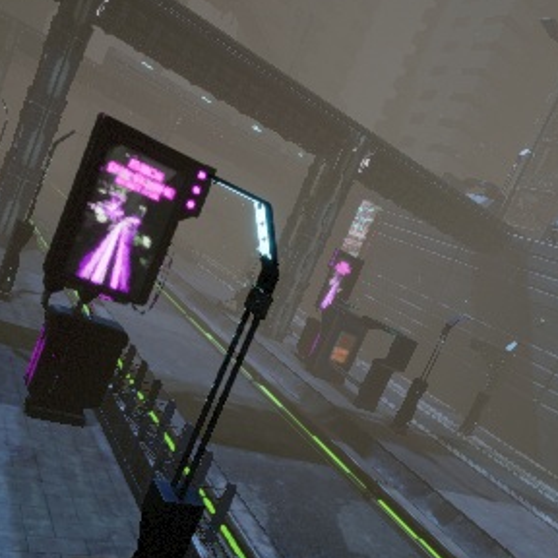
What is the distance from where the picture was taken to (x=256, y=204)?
20.6 ft

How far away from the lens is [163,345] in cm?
2845

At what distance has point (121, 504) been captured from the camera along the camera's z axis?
10976 millimetres

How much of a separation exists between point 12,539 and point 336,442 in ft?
45.7

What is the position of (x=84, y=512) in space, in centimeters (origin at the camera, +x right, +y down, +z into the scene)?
(-316, 389, 1030)

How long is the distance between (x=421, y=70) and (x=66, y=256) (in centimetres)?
7678

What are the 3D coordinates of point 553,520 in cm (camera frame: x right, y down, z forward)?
(1051, 923, 2138)

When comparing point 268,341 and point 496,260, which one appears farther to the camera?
point 496,260

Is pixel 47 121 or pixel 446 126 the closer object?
pixel 47 121

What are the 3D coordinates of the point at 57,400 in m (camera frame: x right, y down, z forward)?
(-4.45, 2.59, 13.33)

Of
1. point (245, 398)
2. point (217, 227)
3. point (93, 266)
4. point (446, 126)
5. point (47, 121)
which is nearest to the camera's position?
point (93, 266)

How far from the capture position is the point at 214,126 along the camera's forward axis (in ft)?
218

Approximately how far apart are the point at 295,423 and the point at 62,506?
14295 mm

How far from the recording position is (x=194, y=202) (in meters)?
13.7

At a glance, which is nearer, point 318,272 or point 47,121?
point 47,121

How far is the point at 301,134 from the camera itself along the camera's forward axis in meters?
33.0

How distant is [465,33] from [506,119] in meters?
10.9

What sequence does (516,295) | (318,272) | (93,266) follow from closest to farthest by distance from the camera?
(93,266), (516,295), (318,272)

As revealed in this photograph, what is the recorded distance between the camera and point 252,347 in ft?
107

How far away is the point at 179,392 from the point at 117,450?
32.0 feet

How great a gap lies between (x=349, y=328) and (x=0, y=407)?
19026mm

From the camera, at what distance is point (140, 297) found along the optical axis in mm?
13703

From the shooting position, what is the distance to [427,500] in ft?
62.7
